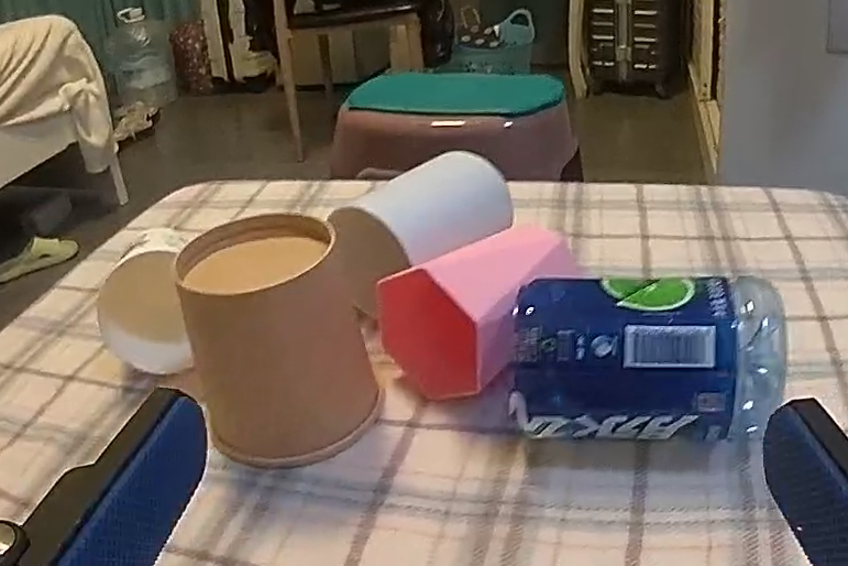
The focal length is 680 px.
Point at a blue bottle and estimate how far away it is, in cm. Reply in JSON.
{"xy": [631, 359], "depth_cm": 24.8}
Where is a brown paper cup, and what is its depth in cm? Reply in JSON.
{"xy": [283, 369], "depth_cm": 25.9}
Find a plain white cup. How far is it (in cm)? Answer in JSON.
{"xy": [454, 200], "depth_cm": 37.8}
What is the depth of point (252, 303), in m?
0.25
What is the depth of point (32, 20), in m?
1.48
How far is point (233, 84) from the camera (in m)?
2.87
